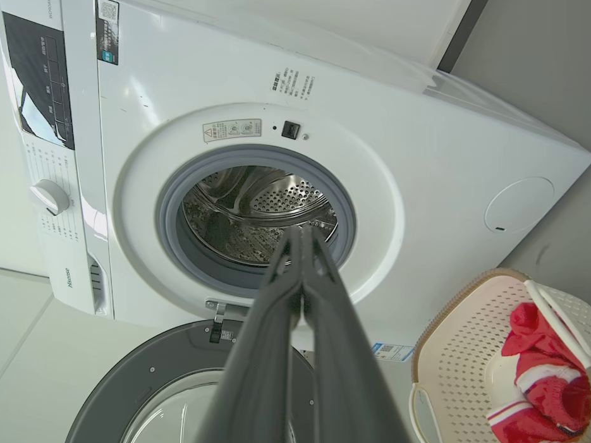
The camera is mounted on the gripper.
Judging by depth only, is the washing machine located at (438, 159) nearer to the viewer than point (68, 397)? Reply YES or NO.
YES
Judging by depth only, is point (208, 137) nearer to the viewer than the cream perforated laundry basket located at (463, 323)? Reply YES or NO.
YES
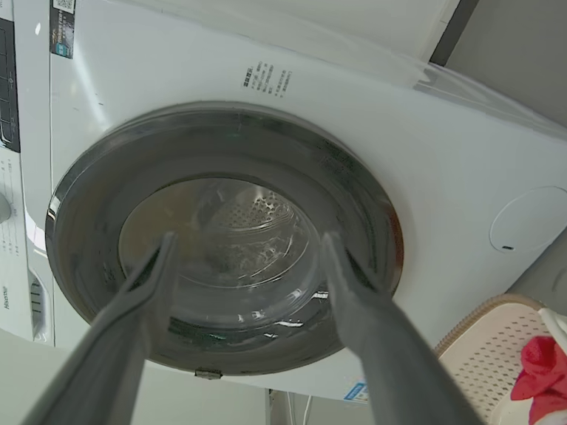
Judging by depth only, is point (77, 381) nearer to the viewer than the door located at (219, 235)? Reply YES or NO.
YES
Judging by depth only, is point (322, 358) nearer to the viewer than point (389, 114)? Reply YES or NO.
NO
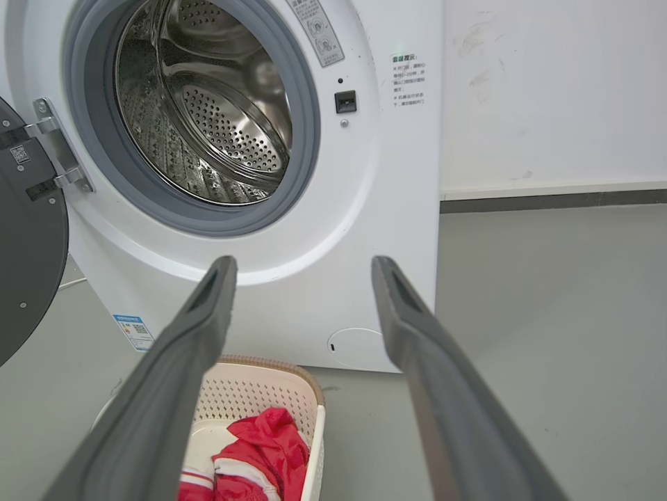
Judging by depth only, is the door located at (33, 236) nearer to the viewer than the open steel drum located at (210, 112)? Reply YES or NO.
YES
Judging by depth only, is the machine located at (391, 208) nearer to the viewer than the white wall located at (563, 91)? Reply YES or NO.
YES
